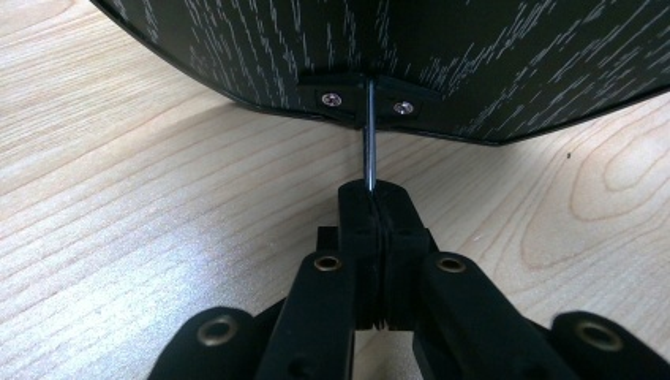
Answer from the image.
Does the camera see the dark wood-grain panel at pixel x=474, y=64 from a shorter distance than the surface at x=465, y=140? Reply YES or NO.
YES

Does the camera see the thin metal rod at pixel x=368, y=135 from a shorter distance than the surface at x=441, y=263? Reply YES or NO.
NO

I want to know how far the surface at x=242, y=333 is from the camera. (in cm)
Approximately 6 cm

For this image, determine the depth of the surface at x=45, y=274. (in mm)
Approximately 99 mm

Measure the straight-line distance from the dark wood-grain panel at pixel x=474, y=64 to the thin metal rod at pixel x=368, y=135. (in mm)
Approximately 32 mm

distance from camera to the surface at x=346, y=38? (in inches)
Approximately 3 in

